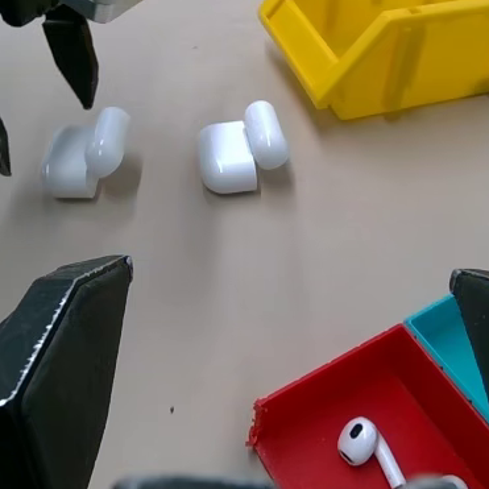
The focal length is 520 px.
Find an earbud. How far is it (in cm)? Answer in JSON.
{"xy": [359, 443], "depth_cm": 19.4}
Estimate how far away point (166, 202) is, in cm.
29.1
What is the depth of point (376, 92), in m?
0.321
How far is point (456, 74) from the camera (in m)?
0.334
